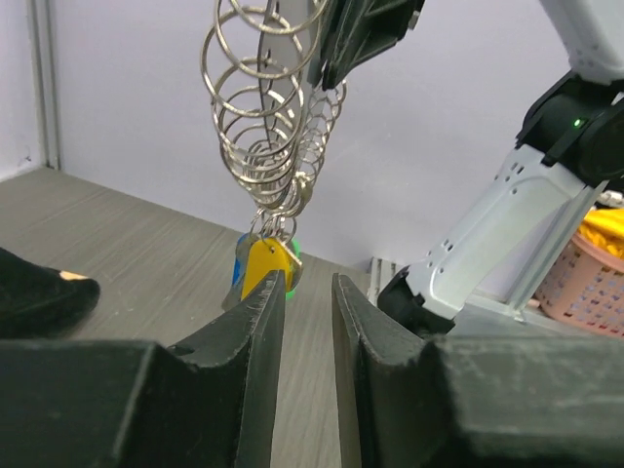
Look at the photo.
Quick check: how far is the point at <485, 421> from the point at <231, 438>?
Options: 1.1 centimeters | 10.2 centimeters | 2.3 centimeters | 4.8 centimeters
4.8 centimeters
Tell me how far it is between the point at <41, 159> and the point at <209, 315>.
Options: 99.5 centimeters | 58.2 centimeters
58.2 centimeters
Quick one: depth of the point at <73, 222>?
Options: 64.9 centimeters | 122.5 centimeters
64.9 centimeters
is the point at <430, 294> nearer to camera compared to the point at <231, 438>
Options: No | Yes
No
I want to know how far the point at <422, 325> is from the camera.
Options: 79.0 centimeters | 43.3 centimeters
43.3 centimeters
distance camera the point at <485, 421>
3.1 centimeters
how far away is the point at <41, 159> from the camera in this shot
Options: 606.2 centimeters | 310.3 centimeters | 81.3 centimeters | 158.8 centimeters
81.3 centimeters
